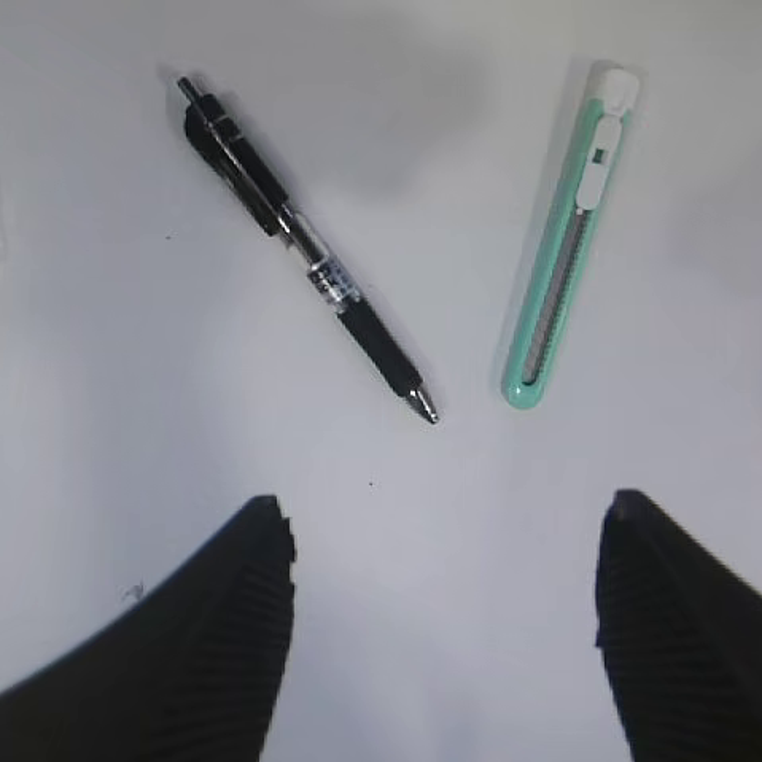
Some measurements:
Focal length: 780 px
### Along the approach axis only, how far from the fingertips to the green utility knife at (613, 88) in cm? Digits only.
19.2

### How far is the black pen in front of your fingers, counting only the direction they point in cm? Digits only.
17.0

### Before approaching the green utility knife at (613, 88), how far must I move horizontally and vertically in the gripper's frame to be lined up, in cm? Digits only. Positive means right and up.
6.5, 4.3

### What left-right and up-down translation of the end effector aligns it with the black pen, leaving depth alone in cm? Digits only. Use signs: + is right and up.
-7.2, 3.1

